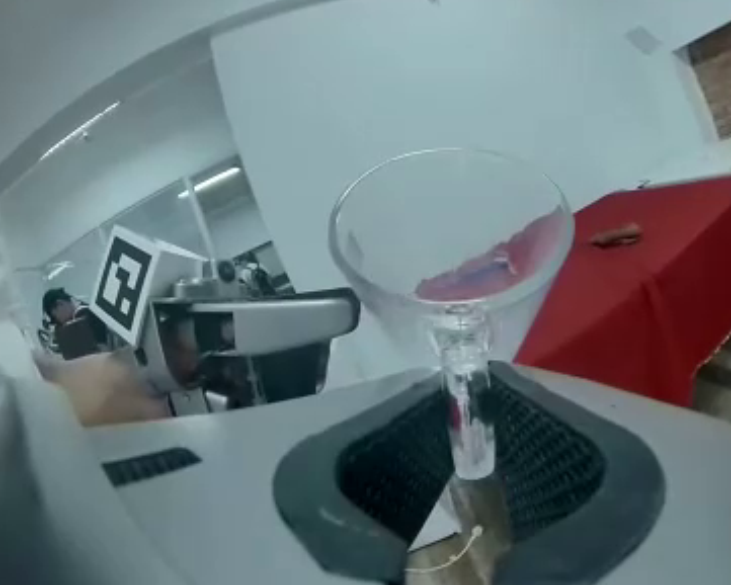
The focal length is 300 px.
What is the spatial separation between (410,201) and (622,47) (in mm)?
2186

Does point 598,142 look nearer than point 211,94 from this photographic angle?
Yes

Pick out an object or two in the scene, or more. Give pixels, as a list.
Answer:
- clear stemmed cup (456, 252)

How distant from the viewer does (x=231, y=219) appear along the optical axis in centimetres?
474.5

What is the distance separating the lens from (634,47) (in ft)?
3.229

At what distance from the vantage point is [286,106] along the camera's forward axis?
3.772ft

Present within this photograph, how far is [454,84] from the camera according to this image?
3.635 feet

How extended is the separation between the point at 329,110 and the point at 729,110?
7.695 ft

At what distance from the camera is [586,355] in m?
0.481

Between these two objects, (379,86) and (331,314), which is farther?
(379,86)

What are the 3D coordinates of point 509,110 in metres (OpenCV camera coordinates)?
(0.616, -0.827, 1.119)

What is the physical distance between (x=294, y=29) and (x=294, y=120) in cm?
43.3

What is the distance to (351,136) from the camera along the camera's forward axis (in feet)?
3.830

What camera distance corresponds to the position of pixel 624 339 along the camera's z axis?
476 millimetres

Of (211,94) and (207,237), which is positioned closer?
(211,94)

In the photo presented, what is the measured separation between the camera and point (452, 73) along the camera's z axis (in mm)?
1099

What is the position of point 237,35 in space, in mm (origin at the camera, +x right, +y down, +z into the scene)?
(-650, -1038, 1089)

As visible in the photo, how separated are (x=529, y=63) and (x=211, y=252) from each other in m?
3.142
